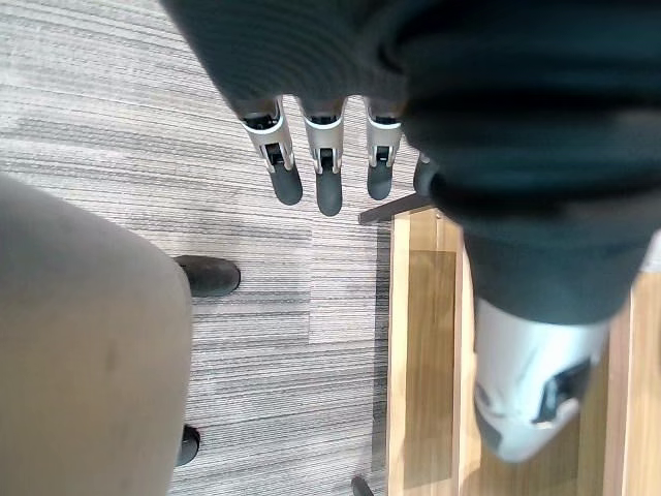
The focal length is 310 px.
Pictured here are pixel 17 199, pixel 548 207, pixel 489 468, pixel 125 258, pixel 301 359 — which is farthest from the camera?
pixel 301 359

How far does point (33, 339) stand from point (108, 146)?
50.1 cm

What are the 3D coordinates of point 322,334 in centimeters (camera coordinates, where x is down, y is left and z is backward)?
(15.1, 3.3, -60.3)

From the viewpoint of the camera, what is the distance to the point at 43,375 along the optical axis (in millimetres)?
93

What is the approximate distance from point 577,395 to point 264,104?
4.08 inches

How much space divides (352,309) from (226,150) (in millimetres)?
374

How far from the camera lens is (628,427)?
0.744ft

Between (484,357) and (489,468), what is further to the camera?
(489,468)

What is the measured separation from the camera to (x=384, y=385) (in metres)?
0.65

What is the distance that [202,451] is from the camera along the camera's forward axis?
526 millimetres

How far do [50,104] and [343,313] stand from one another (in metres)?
0.57

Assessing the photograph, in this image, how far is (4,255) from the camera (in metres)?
0.09

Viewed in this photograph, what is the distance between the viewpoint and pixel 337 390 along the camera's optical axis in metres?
0.61

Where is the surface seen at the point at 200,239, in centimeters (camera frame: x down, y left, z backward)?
(-2.8, 23.3, -52.2)

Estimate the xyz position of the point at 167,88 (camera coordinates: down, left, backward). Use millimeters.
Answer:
(-270, 277, -503)

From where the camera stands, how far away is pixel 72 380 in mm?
102

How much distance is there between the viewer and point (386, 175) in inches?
6.82

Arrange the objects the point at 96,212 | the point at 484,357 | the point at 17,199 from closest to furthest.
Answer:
the point at 484,357 → the point at 17,199 → the point at 96,212

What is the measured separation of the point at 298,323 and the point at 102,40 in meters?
0.55

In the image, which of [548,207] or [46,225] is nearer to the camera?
[548,207]

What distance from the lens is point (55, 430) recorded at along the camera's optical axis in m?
0.09

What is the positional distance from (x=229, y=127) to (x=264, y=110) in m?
0.50
